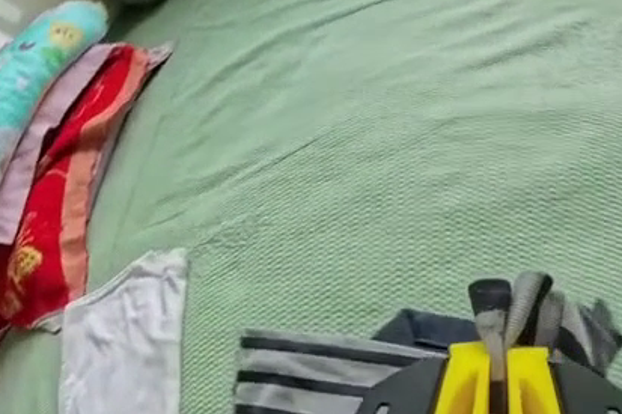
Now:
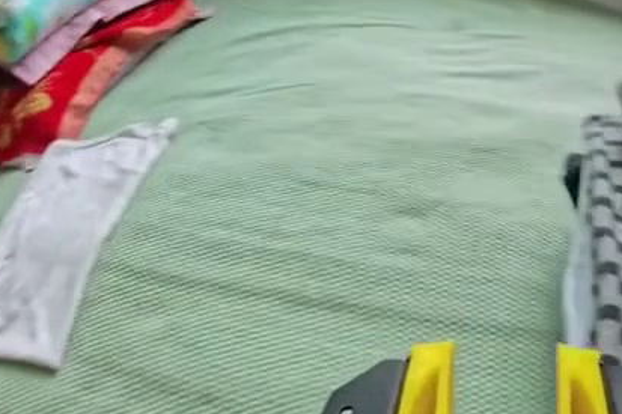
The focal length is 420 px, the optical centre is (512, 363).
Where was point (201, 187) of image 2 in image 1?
[248, 345]
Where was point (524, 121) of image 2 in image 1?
[599, 126]
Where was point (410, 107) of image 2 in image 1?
[451, 145]
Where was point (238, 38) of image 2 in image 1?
[209, 80]
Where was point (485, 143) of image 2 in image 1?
[562, 185]
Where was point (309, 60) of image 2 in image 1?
[302, 95]
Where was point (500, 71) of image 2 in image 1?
[542, 38]
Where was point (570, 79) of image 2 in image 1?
out of view
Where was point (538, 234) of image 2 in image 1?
out of view
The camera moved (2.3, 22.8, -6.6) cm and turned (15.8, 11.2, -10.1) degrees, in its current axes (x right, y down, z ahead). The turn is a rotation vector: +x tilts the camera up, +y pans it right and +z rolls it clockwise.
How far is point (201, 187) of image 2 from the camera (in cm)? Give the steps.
In image 1: (248, 345)
Lens distortion: too large to triangulate
Estimated depth ≈ 38.5 cm
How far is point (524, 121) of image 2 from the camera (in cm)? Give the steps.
In image 1: (599, 126)
Lens distortion: too large to triangulate
Estimated depth ≈ 55.7 cm
